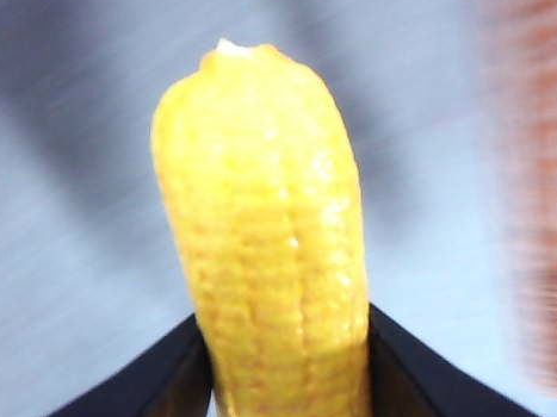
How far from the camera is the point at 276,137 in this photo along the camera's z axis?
0.135m

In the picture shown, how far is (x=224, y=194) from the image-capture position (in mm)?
137

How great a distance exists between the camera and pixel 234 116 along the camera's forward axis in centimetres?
13.5

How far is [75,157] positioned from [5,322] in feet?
0.236

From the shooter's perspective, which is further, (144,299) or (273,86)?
(144,299)

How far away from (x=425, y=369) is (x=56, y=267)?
161mm

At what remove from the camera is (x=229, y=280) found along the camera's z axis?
0.472ft

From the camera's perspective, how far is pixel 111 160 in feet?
0.769

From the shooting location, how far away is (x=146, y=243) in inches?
9.68

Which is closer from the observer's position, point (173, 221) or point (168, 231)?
point (173, 221)

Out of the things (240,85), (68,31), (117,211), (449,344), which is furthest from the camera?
(449,344)

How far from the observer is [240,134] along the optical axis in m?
0.134

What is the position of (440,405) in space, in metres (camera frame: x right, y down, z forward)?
(0.035, 0.043, 0.117)

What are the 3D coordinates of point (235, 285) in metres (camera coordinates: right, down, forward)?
(-0.011, 0.020, 0.144)

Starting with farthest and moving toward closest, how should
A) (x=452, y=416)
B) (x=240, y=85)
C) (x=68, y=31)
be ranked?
1. (x=68, y=31)
2. (x=240, y=85)
3. (x=452, y=416)

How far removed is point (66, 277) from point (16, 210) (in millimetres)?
34

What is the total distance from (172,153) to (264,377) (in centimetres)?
6.6

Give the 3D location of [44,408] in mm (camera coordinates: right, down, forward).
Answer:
(-42, 36, 99)

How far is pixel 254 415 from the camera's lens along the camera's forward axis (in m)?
0.155

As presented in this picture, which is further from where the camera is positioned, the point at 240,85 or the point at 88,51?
the point at 88,51

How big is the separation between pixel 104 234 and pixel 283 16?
12.0cm

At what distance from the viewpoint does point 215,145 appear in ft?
0.441

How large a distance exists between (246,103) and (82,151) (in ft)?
0.389
